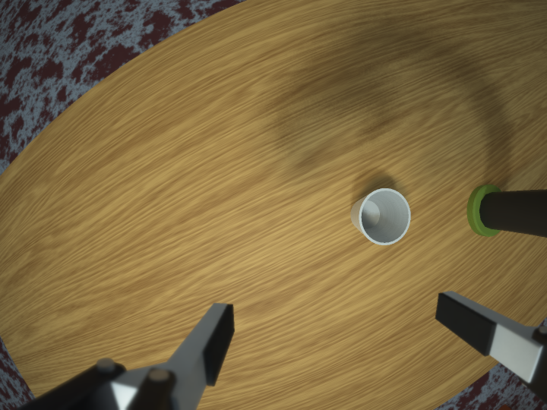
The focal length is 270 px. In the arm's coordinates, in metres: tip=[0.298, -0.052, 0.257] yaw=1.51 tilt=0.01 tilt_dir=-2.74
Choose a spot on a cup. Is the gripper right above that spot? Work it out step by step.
Cup: at (382, 216)
Where the gripper would land: (299, 237)
Error right in the picture ≈ 0.121 m
Error up in the picture ≈ 0.029 m
Picture right, in the arm's axes = (cos(yaw), sin(yaw)) = (cos(1.51), sin(1.51)) = (0.061, 0.998)
Picture up, in the arm's axes = (-sin(yaw), cos(yaw)) = (-0.998, 0.061)
Move = error right · picture right + error up · picture up = 0.121 · (0.061, 0.998) + 0.029 · (-0.998, 0.061) = (-0.022, 0.123) m
New position = tip + move = (0.298, -0.052) + (-0.022, 0.123) = (0.276, 0.071) m
Length of the move = √((-0.022)² + 0.123²) = 0.125 m
Lined up (within 0.02 m)? 0.125 ≥ 0.02, so no
